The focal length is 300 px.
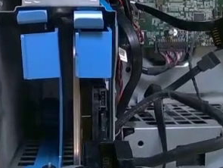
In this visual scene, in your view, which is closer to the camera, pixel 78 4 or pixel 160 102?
pixel 78 4

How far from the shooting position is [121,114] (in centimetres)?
23.5

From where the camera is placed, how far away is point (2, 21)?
0.539ft

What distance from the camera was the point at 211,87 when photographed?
341 mm

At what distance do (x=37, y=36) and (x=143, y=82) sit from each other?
0.179 metres

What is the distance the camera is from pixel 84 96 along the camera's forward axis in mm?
178

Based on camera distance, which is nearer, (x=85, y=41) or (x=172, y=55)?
(x=85, y=41)

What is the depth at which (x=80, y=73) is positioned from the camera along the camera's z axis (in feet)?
0.559

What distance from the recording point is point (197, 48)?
1.062 feet

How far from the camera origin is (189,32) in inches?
12.46

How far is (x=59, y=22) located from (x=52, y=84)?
15.3 cm

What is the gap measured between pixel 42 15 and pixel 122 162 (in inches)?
3.45

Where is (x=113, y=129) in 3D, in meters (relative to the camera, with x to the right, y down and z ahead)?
(0.001, 0.027, 0.185)

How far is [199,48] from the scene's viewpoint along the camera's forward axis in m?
0.325

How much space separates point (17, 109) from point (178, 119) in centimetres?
13.6

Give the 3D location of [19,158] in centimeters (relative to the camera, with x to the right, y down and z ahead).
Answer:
(-7.1, 5.7, 22.8)

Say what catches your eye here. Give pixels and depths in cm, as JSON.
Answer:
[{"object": "perforated metal cage", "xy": [196, 118], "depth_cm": 27.4}, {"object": "disk", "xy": [92, 54], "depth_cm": 17.1}]

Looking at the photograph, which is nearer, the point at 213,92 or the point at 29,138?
the point at 29,138
